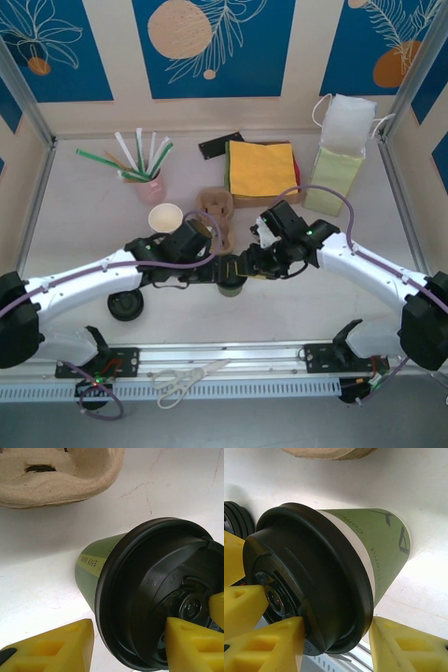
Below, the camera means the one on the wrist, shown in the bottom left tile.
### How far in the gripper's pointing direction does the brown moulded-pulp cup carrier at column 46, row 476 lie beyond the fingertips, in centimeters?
The brown moulded-pulp cup carrier at column 46, row 476 is 5 centimeters ahead.

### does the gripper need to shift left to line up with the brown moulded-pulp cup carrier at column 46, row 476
yes

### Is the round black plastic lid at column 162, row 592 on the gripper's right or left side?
I'm going with right.

